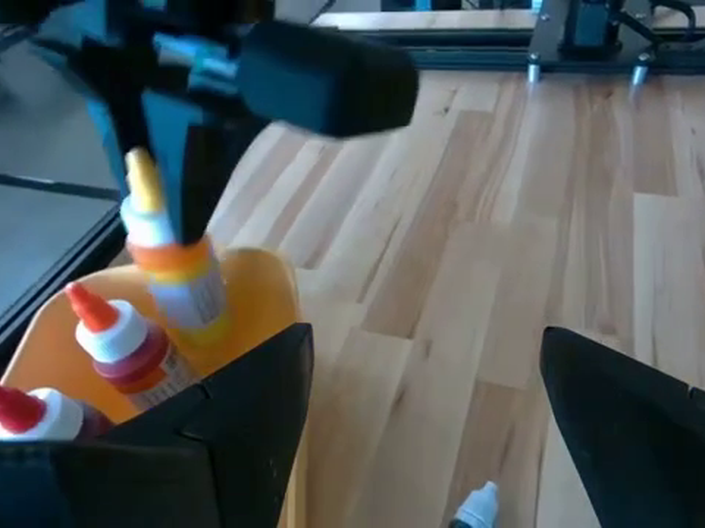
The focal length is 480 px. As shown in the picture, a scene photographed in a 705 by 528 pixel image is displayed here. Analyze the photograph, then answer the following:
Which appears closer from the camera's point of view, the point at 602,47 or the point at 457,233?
the point at 457,233

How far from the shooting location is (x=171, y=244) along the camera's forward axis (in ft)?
0.716

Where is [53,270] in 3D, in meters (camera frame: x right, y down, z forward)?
(-0.247, 0.006, 0.415)

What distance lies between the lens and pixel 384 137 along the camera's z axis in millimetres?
493

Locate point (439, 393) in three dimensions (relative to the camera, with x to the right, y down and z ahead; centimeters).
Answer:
(5.3, 7.8, 28.1)

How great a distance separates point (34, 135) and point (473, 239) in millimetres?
3283

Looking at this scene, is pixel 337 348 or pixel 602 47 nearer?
pixel 337 348

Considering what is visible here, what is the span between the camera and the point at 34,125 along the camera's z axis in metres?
3.022

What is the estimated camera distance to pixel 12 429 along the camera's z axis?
0.646ft

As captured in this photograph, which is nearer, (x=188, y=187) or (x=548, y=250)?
(x=188, y=187)

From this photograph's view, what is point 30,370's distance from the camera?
10.14 inches

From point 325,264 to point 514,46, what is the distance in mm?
380

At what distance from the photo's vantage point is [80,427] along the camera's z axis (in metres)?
0.214

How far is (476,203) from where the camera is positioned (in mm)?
394

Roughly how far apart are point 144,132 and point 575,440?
197 mm

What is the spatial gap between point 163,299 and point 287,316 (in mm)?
63

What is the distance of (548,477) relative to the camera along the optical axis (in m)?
0.235

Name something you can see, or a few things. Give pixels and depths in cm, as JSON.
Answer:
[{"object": "tray", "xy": [266, 286], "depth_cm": 27.4}]
